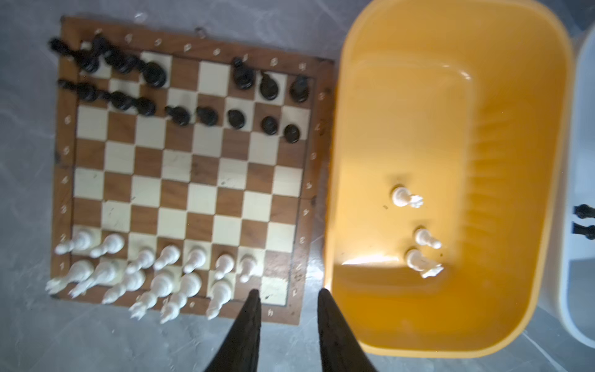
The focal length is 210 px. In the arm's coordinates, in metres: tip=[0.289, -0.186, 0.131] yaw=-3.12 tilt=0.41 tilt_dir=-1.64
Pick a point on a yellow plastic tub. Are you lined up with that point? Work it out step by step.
Yellow plastic tub: pixel (455, 74)
Going straight down, the gripper lands at: (284, 232)
Error right in the picture ≈ 0.167 m
Error up in the picture ≈ 0.142 m
Picture right, in the arm's axes = (cos(yaw), sin(yaw)) = (cos(-3.12), sin(-3.12)) = (-1.000, -0.022)
Picture up, in the arm's axes = (-sin(yaw), cos(yaw)) = (0.022, -1.000)
Move = error right * picture right + error up * picture up = 0.167 * (-1.000, -0.022) + 0.142 * (0.022, -1.000) = (-0.164, -0.146) m
Target = tip + move = (0.289, -0.186) + (-0.164, -0.146) = (0.125, -0.332) m
Distance to move = sqrt((-0.164)^2 + (-0.146)^2) = 0.220 m
Lined up (within 0.02 m)? 0.220 >= 0.02, so no
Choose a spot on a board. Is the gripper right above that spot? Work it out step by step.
Board: pixel (218, 188)
Going straight down, the gripper lands at: (284, 232)
Error right in the picture ≈ -0.060 m
Error up in the picture ≈ 0.040 m
Picture right, in the arm's axes = (cos(yaw), sin(yaw)) = (cos(-3.12), sin(-3.12)) = (-1.000, -0.022)
Picture up, in the arm's axes = (-sin(yaw), cos(yaw)) = (0.022, -1.000)
Move = error right * picture right + error up * picture up = -0.060 * (-1.000, -0.022) + 0.040 * (0.022, -1.000) = (0.061, -0.039) m
Target = tip + move = (0.289, -0.186) + (0.061, -0.039) = (0.350, -0.225) m
Distance to move = sqrt(0.061^2 + (-0.039)^2) = 0.072 m
Lined up (within 0.02 m)? 0.072 >= 0.02, so no
